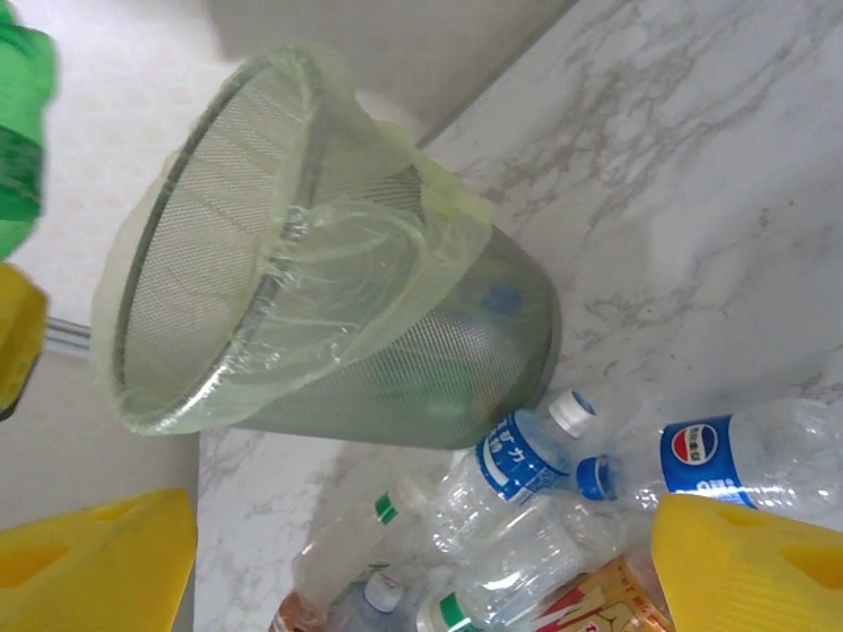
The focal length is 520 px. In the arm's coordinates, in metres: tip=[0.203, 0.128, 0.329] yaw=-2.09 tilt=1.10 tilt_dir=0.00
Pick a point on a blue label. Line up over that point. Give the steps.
Blue label: pixel (698, 464)
Where the gripper would land: (813, 557)
Offset right in the image ≈ -0.031 m
Offset up in the image ≈ 0.048 m
Image right, in the arm's axes = (cos(yaw), sin(yaw)) = (cos(-2.09), sin(-2.09)) = (-0.496, -0.868)
Image up, in the arm's axes = (-sin(yaw), cos(yaw)) = (0.868, -0.496)
Move = offset right · image right + offset up · image up = -0.031 · (-0.496, -0.868) + 0.048 · (0.868, -0.496) = (0.057, 0.003) m
Target = tip + move = (0.203, 0.128) + (0.057, 0.003) = (0.260, 0.131) m
Distance to move = √(0.057² + 0.003²) = 0.057 m
Lined up already (within 0.02 m)? 0.057 ≥ 0.02, so no
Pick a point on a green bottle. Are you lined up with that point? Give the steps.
Green bottle: pixel (28, 53)
Where the gripper would land: (813, 557)
Offset right in the image ≈ -0.193 m
Offset up in the image ≈ 0.223 m
Image right, in the arm's axes = (cos(yaw), sin(yaw)) = (cos(-2.09), sin(-2.09)) = (-0.496, -0.868)
Image up, in the arm's axes = (-sin(yaw), cos(yaw)) = (0.868, -0.496)
Move = offset right · image right + offset up · image up = -0.193 · (-0.496, -0.868) + 0.223 · (0.868, -0.496) = (0.289, 0.057) m
Target = tip + move = (0.203, 0.128) + (0.289, 0.057) = (0.492, 0.185) m
Distance to move = √(0.289² + 0.057²) = 0.295 m
Lined up (within 0.02 m)? 0.295 ≥ 0.02, so no
